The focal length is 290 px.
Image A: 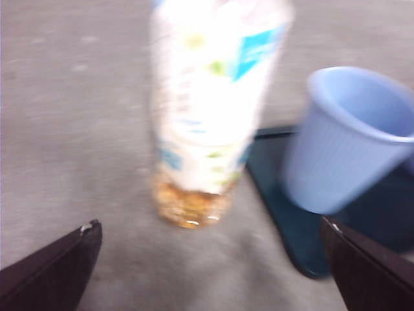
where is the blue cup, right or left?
right
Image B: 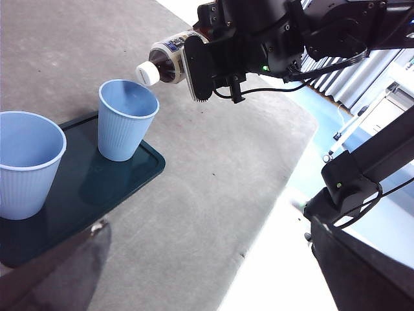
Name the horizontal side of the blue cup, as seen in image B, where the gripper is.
right
